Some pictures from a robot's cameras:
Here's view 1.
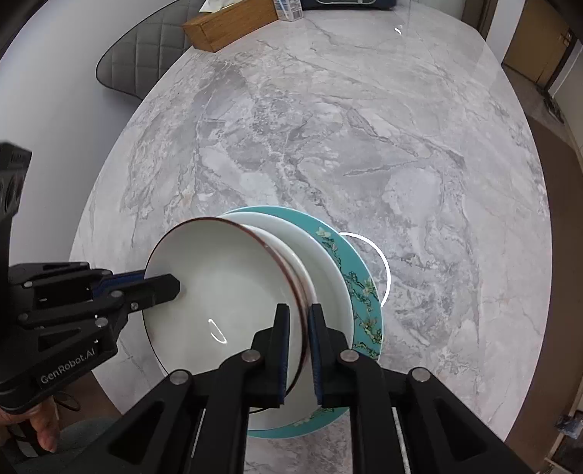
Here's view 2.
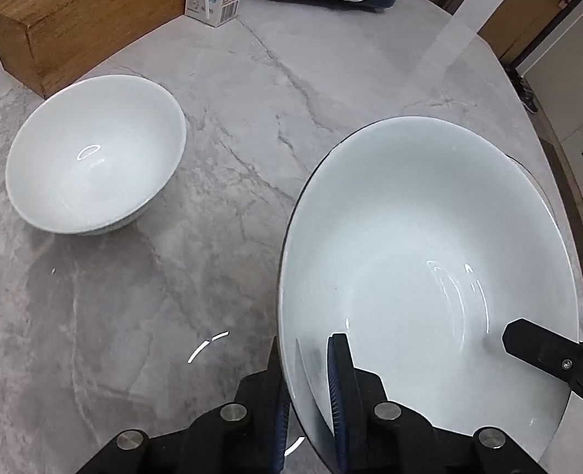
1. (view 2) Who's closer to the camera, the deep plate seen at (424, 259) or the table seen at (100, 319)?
the deep plate
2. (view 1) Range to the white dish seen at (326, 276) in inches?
5.9in
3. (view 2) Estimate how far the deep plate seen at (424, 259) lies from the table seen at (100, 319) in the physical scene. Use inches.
8.2in
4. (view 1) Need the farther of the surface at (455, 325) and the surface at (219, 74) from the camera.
the surface at (219, 74)
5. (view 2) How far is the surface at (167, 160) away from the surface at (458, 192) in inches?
6.5in
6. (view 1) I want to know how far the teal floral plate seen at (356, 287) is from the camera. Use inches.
7.0in
